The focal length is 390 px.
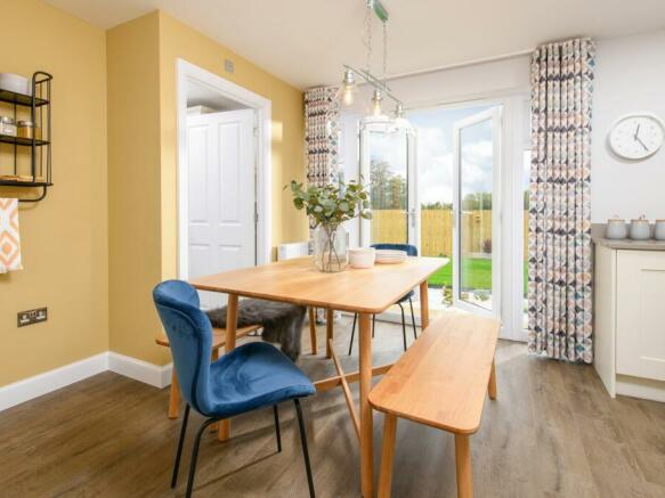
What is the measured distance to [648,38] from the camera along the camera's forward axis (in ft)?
9.68

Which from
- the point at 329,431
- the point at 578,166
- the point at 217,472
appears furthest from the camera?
the point at 578,166

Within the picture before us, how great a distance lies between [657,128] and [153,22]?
3.62 metres

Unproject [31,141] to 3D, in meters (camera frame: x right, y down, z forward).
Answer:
(-1.77, -0.63, 2.22)

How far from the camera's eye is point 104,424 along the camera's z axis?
2.07 metres

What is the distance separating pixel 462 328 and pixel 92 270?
98.2 inches

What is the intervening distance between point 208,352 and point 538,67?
10.7 feet

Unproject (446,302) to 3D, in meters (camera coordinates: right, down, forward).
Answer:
(1.40, 0.66, 4.86)

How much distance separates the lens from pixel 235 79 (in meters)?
3.20

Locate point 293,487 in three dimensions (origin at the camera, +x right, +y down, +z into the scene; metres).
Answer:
(-0.16, 0.99, 1.61)

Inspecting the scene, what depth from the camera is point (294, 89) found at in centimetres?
407

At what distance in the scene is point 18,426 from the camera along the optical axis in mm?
2033

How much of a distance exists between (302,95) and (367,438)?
11.8ft

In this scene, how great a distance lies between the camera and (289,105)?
13.1ft

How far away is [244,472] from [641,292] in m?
2.49

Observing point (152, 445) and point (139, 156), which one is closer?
point (152, 445)

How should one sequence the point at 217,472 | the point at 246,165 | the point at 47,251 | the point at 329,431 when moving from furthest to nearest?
the point at 246,165
the point at 47,251
the point at 329,431
the point at 217,472

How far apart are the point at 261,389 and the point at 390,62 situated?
306 centimetres

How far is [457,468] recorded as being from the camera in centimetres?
129

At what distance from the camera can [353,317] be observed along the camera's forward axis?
168 inches

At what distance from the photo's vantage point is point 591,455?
1.89m

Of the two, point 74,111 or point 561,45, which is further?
point 561,45

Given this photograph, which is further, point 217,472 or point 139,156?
point 139,156
